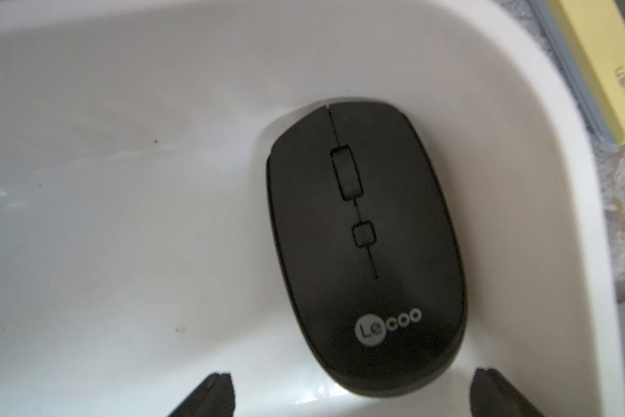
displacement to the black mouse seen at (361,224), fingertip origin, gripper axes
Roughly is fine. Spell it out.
zero centimetres right, then four centimetres up, then two centimetres forward
